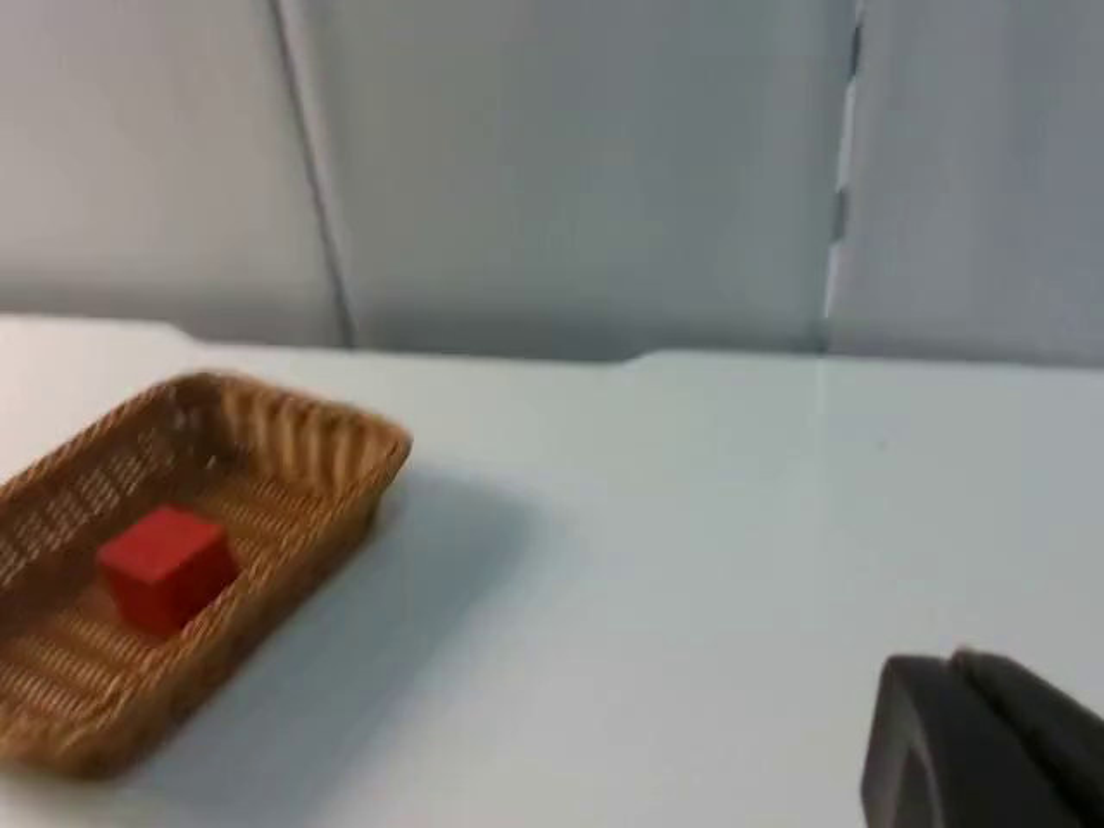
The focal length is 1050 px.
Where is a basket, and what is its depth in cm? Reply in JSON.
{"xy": [294, 442], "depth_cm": 70.5}
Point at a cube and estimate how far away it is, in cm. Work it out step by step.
Pixel: (164, 564)
Endpoints: (116, 606), (222, 531)
Span in pixels = √((222 - 116)² + (606 - 531)²) = 130 px
Real span ≈ 7.0 cm
Depth = focal length × real span / span in pixels = 1050 × 7.0 / 130 = 56.5 cm
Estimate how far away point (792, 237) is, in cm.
79.4
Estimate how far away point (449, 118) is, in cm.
78.9
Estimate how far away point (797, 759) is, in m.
0.526
